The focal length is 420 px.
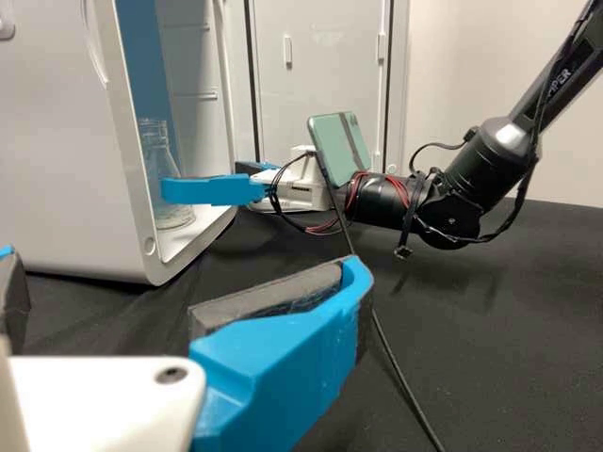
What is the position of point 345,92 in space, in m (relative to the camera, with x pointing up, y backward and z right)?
(0.201, -0.631, 0.069)

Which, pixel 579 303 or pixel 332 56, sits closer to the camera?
pixel 579 303

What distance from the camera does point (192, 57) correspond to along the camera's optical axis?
57.6 cm

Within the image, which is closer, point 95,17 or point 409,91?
point 95,17

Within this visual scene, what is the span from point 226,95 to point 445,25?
1.200ft

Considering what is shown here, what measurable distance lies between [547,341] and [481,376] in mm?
82

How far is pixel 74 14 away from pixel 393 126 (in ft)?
1.499

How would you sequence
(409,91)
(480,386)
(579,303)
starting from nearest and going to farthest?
(480,386) → (579,303) → (409,91)

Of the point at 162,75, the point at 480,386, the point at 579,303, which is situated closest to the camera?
the point at 480,386

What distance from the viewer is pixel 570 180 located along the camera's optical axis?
0.655m

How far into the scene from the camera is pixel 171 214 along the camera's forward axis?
1.809 ft

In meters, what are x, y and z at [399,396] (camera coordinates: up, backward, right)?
(-0.124, -0.311, 0.074)

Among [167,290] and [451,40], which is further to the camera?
[451,40]

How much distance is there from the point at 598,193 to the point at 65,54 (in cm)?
71.2

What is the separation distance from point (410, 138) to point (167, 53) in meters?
0.418

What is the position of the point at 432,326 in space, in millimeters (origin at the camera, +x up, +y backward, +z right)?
(-90, -387, 122)

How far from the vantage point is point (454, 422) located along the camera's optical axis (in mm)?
290

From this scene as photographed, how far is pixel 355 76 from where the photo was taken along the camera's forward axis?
627 millimetres

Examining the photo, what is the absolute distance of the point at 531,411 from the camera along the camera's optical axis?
29.6 centimetres

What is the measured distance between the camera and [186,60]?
1.895 ft

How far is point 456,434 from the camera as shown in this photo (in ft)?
0.921

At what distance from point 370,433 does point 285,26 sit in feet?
1.688

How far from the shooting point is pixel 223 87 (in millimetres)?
587
